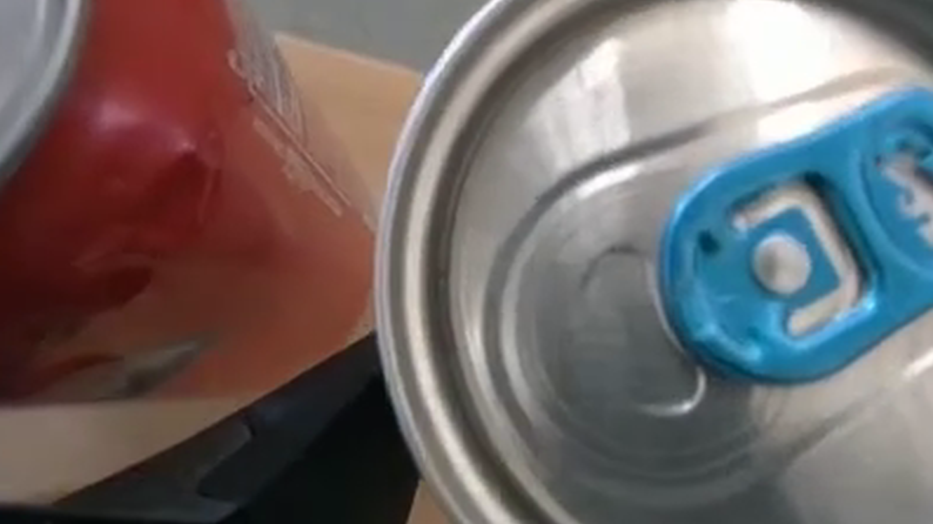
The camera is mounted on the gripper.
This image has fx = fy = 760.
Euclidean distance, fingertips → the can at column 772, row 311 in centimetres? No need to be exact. The gap is 4cm.
